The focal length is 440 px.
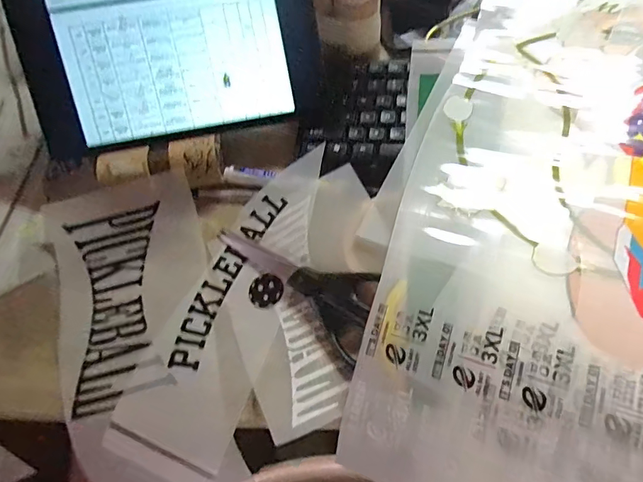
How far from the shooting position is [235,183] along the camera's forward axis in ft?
1.329

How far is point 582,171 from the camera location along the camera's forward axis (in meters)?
0.338

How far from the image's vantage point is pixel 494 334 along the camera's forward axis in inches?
11.27

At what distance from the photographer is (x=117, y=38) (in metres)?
0.372

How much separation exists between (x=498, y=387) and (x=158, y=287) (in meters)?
0.273

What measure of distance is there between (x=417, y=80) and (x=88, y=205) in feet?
1.062

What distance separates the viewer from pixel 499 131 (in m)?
0.368

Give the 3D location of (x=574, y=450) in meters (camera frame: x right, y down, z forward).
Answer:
(0.152, 0.125, 0.263)

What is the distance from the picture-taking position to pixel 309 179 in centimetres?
38.5

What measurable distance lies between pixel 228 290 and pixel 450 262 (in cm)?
18.0

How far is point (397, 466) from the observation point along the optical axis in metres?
0.315

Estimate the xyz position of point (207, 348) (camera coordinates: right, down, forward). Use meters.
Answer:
(-0.086, 0.082, 0.344)

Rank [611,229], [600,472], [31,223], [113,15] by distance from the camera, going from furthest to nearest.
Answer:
1. [31,223]
2. [113,15]
3. [611,229]
4. [600,472]

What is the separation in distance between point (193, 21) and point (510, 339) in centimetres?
35.7

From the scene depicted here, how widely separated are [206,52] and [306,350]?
0.268 metres

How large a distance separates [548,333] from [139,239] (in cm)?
32.9

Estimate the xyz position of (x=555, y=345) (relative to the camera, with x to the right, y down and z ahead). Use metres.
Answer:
(0.148, 0.065, 0.275)

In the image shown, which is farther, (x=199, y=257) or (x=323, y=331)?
(x=199, y=257)

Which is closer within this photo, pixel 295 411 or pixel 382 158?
pixel 295 411

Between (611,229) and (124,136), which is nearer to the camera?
(611,229)

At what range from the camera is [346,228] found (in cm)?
35.7

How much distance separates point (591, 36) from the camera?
1.313ft

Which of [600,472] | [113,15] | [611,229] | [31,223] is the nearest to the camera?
[600,472]
